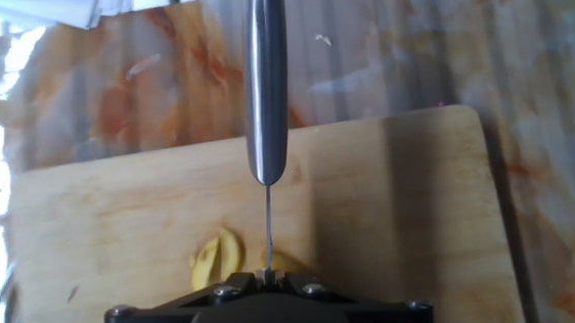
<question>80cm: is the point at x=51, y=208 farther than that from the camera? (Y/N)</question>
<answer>N</answer>
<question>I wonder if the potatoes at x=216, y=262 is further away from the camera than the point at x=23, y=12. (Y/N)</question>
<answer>N</answer>
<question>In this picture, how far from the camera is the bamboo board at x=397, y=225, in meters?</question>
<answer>0.313m</answer>
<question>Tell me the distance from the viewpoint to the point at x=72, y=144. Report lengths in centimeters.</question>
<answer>35.2cm</answer>
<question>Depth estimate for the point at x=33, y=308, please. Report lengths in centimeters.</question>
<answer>31.6cm</answer>
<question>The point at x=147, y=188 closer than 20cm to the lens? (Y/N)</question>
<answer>N</answer>
